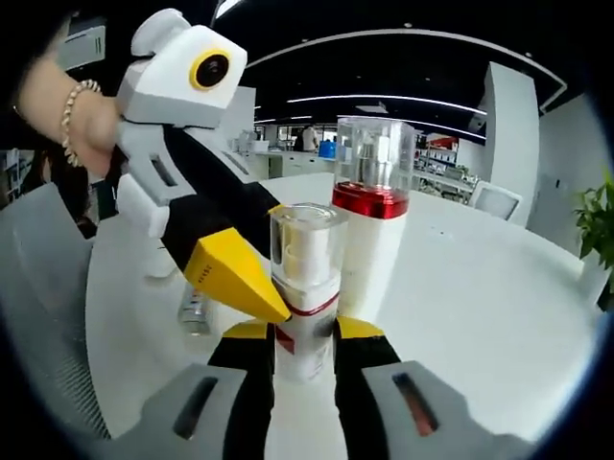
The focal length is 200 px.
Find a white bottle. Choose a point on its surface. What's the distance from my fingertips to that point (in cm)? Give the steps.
Where the fingertips would meet: pixel (321, 311), depth ≈ 12.8 cm
White bottle: pixel (308, 230), depth ≈ 7.2 cm
Ahead = object depth − fingertip depth = 7.2 − 12.8 = -5.6 cm
Right of the fingertips ≈ -1.0 cm
Down from the fingertips ≈ -5.5 cm
Straight-line distance = √(ahead² + right² + down²) = √((-5.6)² + (-1.0)² + (-5.5)²) = 7.9 cm
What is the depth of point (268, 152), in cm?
345.4
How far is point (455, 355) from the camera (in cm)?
11.8
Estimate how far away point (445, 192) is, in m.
3.289
